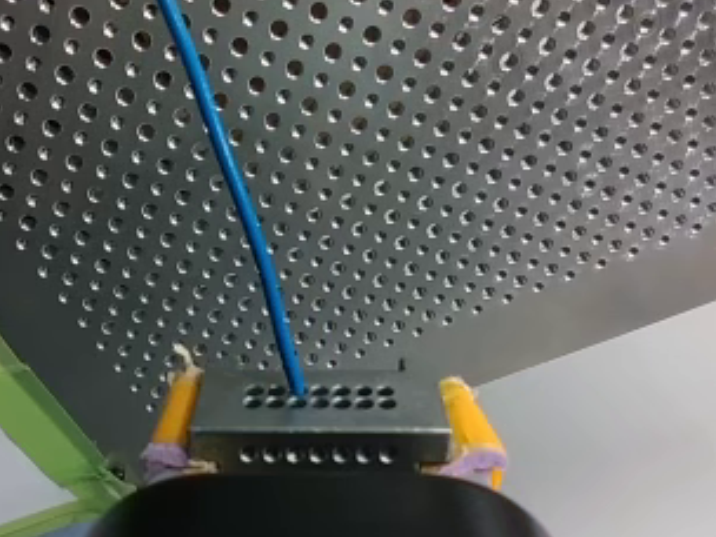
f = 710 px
Checking: how far is pixel (x=429, y=137) from my camera right now? Give it in centimetres. Reply in plain English.

38.2 centimeters.

Compare the depth of pixel (x=606, y=243) and pixel (x=446, y=88). Which is farther? Reply in plain English.

Pixel (x=606, y=243), I'd say.

From where the camera sits, does pixel (x=34, y=521) lie nearer than the counter located at (x=516, y=168)? Answer yes or no.

no

What's the length of the vector from pixel (x=425, y=305) to the counter located at (x=516, y=168)? Give it in centimetres. Reply in plain English.

They're about 10.1 centimeters apart.

What's the spatial distance between pixel (x=356, y=170) and pixel (x=34, y=521)? Give it in centimetres. Reply in plain English.

About 36.3 centimeters.

Estimate depth: pixel (x=356, y=170). Give it in centimetres. Reply in plain English.

The depth is 38.5 centimeters.

